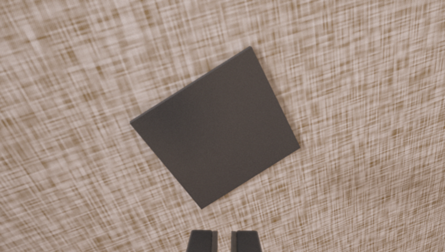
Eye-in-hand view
Work out how far the tile located at (219, 129) is from the camera's viewpoint. Spell it out. One hundred fifty-nine millimetres
closer one? pixel (188, 200) / pixel (305, 36) Pixel (305, 36)
Which one is more in the foreground, pixel (283, 134) or pixel (207, 28)? Pixel (207, 28)
Who's farther from the camera here, pixel (214, 124) or pixel (253, 186)? Pixel (253, 186)
Please report the distance between the lens and pixel (282, 116). Spell it out. One hundred sixty-six millimetres
